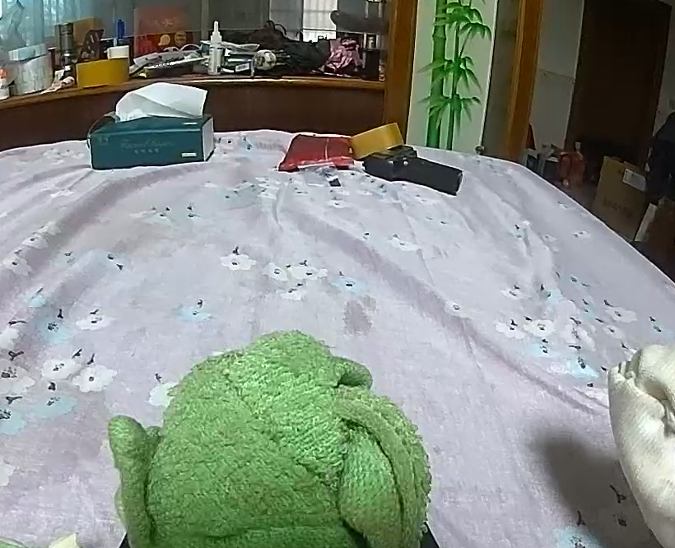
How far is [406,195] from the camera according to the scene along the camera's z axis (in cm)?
52.9

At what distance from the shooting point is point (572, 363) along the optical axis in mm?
267

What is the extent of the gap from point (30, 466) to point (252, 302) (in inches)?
6.37

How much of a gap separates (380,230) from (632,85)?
4869 mm

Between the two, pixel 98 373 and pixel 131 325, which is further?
pixel 131 325

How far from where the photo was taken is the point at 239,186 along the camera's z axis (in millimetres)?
507

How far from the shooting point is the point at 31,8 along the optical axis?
3.150 feet

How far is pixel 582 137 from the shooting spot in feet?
13.878

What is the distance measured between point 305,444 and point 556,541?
130mm

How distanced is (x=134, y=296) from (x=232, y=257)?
0.080 meters

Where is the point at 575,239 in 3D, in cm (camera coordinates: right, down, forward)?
(24.2, -4.5, 47.8)

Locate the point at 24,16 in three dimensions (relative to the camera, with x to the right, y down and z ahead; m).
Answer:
(-0.725, -0.693, 0.966)

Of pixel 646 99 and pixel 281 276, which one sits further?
pixel 646 99

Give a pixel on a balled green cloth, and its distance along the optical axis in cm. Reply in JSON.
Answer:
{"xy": [275, 468], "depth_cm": 8.6}

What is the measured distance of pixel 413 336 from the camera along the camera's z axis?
277 mm

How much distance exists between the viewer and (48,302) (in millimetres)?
262

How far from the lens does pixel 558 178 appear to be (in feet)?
13.405

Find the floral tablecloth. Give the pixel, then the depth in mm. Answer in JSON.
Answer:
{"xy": [36, 295], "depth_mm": 264}

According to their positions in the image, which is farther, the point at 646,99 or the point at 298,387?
the point at 646,99
